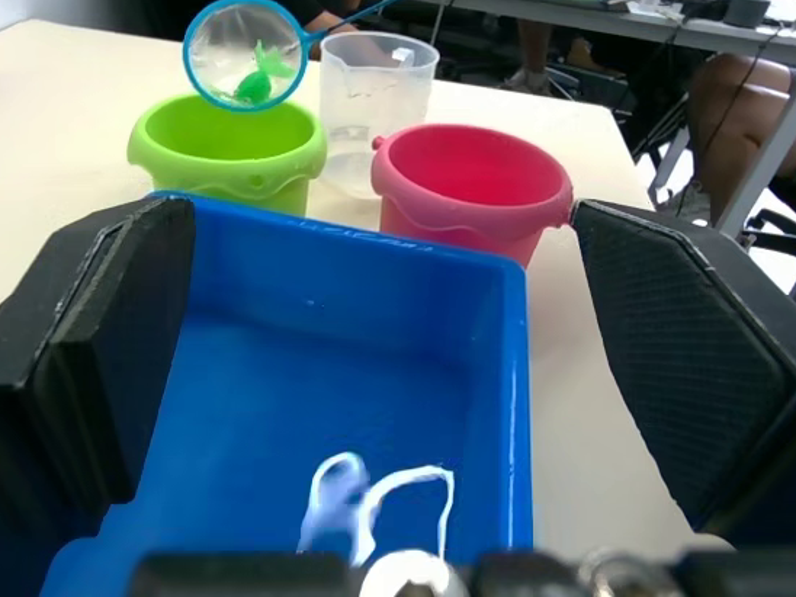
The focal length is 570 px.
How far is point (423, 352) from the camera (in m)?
0.297
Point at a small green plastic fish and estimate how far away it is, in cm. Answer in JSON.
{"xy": [254, 89], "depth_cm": 34.9}
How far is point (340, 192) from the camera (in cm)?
45.6
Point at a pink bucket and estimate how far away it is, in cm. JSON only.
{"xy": [478, 189], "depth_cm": 37.1}
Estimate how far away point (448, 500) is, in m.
0.226
